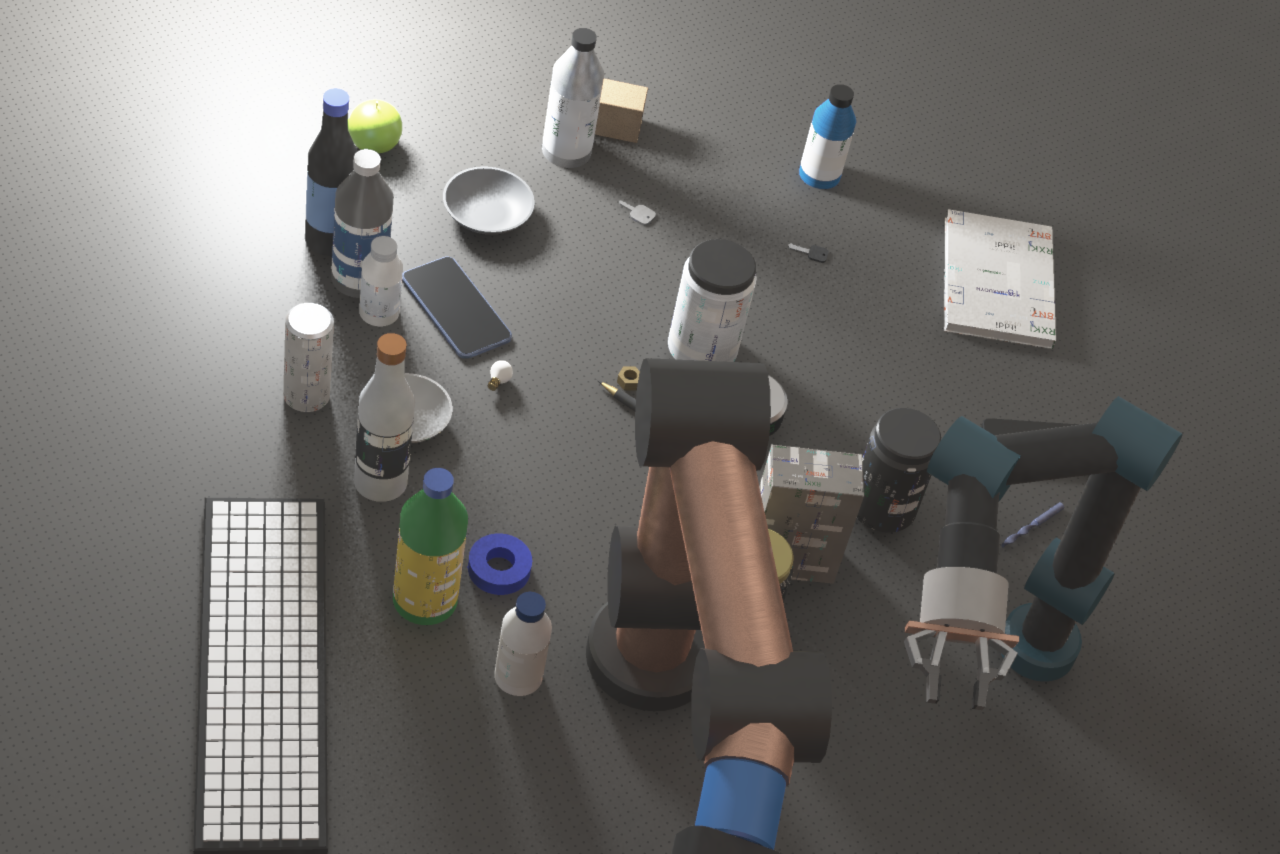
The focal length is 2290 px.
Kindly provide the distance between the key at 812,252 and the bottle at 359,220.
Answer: 0.60 m.
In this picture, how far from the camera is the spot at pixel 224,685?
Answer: 2.35 m.
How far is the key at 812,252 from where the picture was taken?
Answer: 2.88 m.
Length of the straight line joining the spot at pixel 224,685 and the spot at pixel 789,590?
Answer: 0.63 m.
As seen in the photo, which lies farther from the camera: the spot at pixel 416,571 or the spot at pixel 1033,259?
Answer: The spot at pixel 1033,259.
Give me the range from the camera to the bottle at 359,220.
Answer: 2.63 m.
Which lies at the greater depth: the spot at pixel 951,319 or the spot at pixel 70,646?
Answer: The spot at pixel 951,319.
